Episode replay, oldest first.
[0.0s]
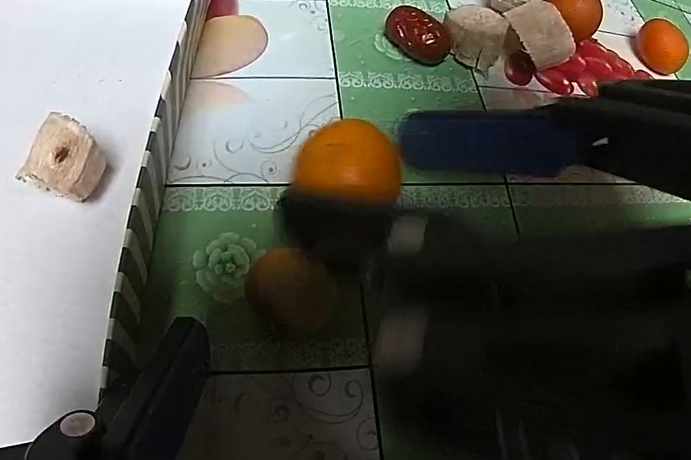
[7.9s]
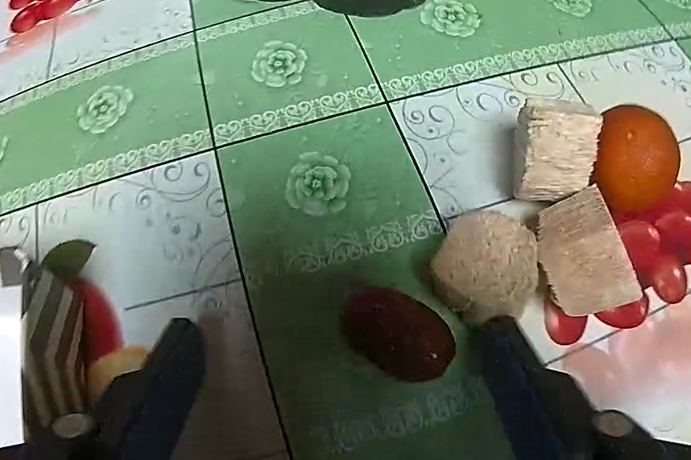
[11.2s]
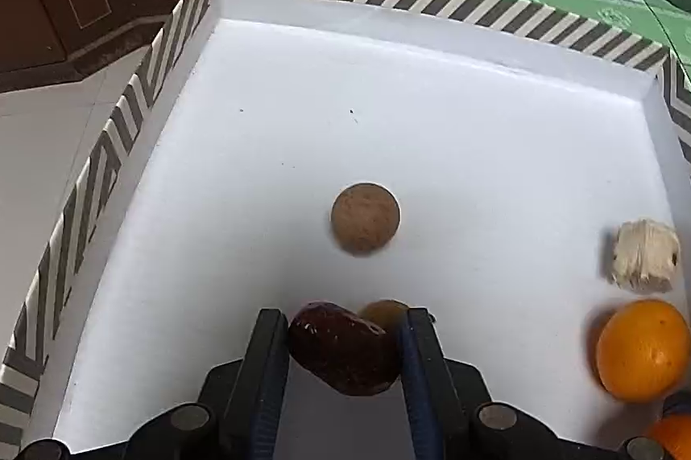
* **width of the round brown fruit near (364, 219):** 22 mm
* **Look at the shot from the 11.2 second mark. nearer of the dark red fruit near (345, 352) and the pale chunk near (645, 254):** the dark red fruit
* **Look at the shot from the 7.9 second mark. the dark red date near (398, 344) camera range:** 112 mm
